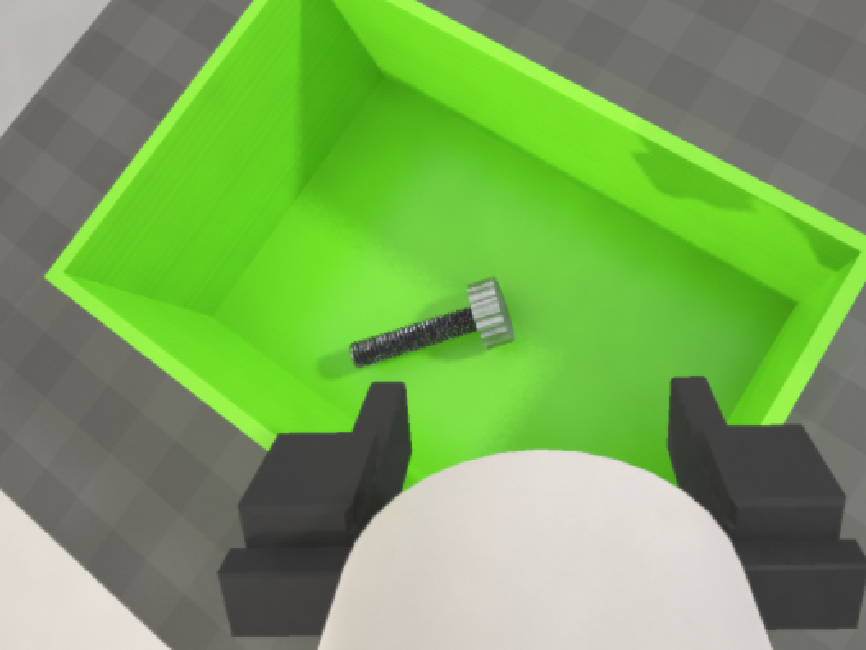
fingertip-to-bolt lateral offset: Left by 1.9 centimeters
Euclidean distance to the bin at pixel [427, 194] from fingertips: 14.2 centimeters
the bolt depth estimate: 23.8 centimeters
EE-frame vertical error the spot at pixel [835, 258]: Up by 2.0 centimeters
